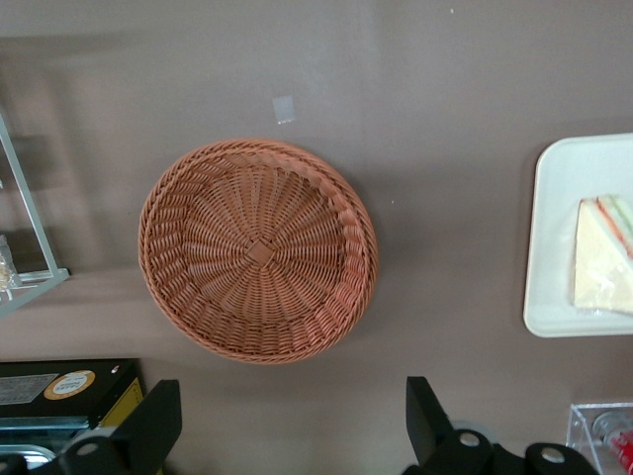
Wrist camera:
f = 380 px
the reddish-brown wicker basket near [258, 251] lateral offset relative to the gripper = 66 mm left
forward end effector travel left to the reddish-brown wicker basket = 347 mm
